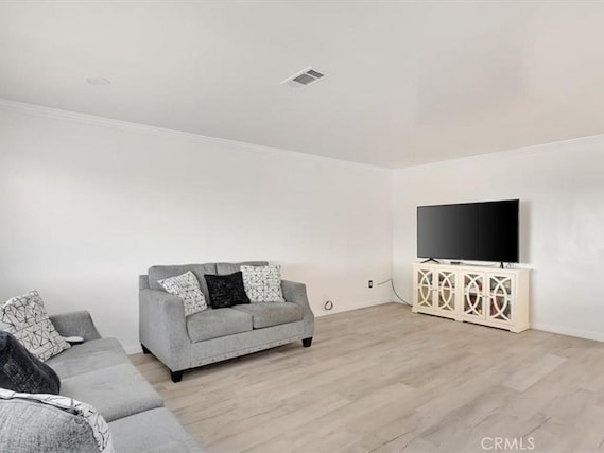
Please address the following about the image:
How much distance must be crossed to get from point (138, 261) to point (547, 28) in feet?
12.2

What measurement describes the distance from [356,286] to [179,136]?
3469 mm

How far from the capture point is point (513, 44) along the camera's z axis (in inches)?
83.0

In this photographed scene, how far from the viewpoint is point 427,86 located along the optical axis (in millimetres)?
2699

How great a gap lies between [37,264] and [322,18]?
309cm

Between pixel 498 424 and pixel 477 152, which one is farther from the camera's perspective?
pixel 477 152

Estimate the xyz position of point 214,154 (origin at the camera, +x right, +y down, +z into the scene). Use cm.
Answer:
(-104, -86, 412)

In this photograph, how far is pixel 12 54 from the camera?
2.12 meters

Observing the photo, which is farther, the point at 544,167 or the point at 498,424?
the point at 544,167

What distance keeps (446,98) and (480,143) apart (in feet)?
6.03

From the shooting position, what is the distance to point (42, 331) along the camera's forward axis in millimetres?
2127

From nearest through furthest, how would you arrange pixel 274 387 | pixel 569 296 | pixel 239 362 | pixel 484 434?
pixel 484 434 < pixel 274 387 < pixel 239 362 < pixel 569 296

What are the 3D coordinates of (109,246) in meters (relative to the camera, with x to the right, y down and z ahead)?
(-1.91, 0.20, 3.40)

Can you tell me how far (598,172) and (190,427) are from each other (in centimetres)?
492

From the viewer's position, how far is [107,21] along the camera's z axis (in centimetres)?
181

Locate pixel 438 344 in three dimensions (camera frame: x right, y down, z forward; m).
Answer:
(1.49, 1.28, 3.88)

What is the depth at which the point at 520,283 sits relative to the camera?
4.41 m

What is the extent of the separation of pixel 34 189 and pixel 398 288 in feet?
17.4

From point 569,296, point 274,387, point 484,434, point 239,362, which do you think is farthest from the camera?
point 569,296

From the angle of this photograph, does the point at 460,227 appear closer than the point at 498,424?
No

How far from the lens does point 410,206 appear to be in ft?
19.7

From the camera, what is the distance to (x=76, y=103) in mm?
2936

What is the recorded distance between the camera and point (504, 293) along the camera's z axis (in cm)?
446
